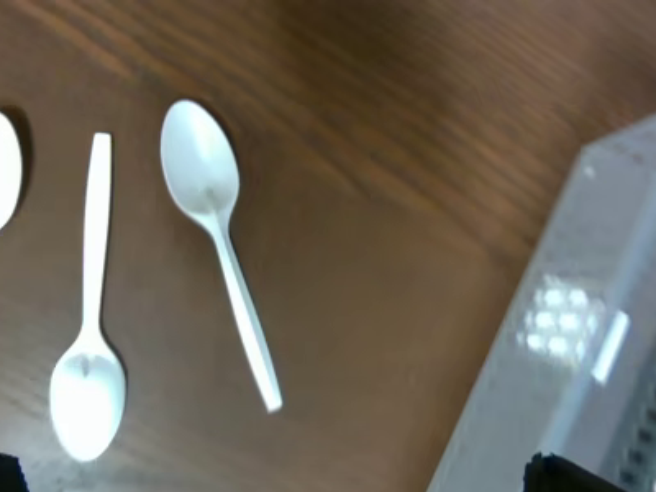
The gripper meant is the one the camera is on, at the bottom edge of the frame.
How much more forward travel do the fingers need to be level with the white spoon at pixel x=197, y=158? About 21.0 centimetres.
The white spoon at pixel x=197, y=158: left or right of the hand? Should be left.
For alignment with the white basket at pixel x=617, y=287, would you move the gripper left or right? Confirmed: right.
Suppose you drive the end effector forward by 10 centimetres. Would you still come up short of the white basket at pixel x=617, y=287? Yes
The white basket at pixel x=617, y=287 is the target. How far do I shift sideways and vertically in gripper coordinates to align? Shift 15.7 centimetres to the right and 2.9 centimetres down.
